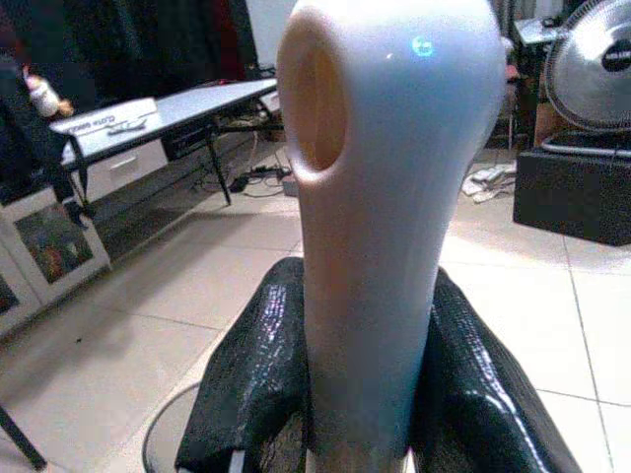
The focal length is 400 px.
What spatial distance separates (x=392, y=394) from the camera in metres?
0.063

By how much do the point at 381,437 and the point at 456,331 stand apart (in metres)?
0.022

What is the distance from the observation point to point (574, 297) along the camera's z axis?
3.891ft

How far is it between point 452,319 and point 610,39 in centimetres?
156.3

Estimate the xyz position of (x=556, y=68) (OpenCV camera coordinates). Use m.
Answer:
(0.804, -0.564, 1.356)

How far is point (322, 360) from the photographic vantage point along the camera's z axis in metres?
0.062

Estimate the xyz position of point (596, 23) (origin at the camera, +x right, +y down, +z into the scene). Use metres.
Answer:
(0.866, -0.660, 1.252)

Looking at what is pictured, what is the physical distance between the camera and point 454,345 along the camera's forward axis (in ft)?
0.207

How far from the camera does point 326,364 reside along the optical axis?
0.062 meters

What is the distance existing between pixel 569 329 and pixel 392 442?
123.6 cm

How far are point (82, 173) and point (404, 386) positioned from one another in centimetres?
111.0

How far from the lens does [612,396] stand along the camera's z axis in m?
0.910

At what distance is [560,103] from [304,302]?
1618mm

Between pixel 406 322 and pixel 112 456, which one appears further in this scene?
pixel 112 456

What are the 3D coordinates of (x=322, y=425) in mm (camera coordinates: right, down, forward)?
(1, 32, 68)

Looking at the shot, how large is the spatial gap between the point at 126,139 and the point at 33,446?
0.806 meters

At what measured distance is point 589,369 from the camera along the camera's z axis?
975 millimetres

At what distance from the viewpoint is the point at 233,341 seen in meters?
0.069

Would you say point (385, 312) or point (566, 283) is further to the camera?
point (566, 283)

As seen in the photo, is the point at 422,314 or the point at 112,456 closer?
the point at 422,314

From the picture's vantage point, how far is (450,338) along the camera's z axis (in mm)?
64
